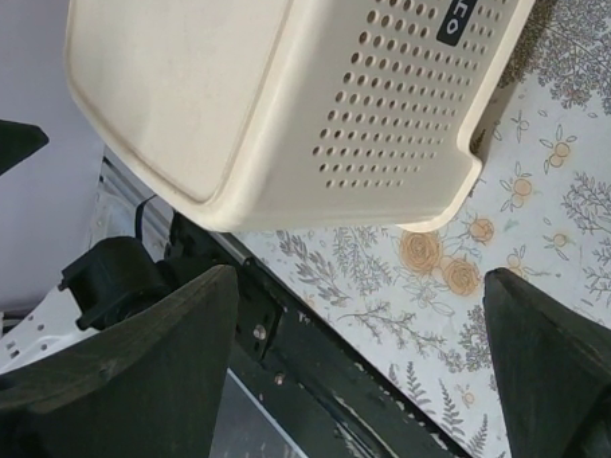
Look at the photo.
Of pixel (400,78) and pixel (245,443), the more remote from the camera is pixel (245,443).
In this image, the depth of pixel (482,215) is roughly 406 millimetres.
The picture puts pixel (508,206) at a depth of 390 millimetres.
Looking at pixel (514,215) and pixel (245,110), what sits nearer the lens is pixel (245,110).
Pixel (504,265) lies at roughly 396 millimetres from the camera.
